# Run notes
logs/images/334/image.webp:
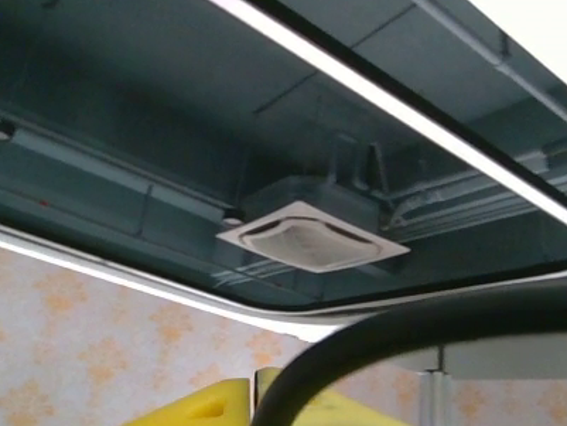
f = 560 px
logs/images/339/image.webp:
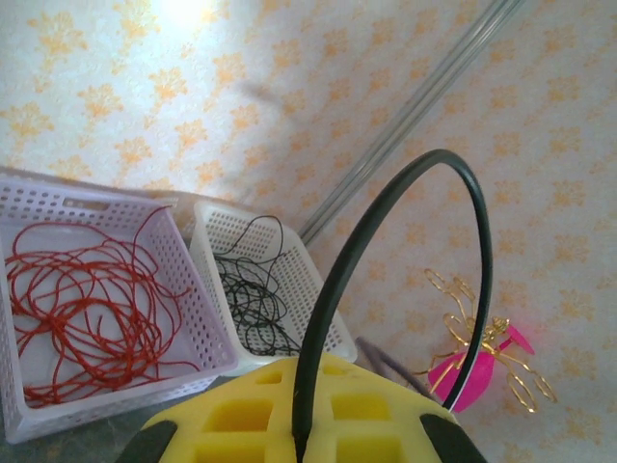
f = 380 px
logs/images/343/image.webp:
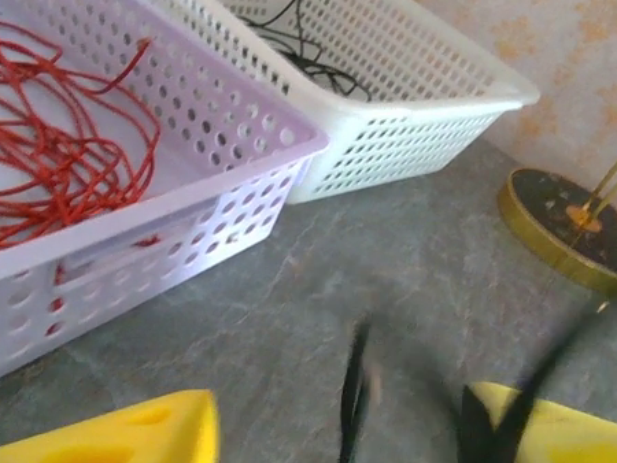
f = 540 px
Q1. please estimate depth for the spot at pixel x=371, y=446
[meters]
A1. 0.26

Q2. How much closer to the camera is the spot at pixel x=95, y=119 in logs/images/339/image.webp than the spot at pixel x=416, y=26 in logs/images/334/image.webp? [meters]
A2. 2.03

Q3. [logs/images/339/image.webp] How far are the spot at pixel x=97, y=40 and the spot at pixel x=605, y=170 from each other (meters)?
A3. 0.77

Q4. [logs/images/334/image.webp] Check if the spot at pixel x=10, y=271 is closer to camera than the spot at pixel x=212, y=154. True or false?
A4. true

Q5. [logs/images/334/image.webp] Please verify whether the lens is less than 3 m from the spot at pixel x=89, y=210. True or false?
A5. false

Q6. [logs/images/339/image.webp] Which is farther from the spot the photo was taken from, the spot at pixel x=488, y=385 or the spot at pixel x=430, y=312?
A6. spot at pixel x=430, y=312

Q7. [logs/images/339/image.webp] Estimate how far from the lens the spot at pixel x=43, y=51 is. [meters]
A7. 0.45

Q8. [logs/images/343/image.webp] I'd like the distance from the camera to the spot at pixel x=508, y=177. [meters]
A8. 0.50

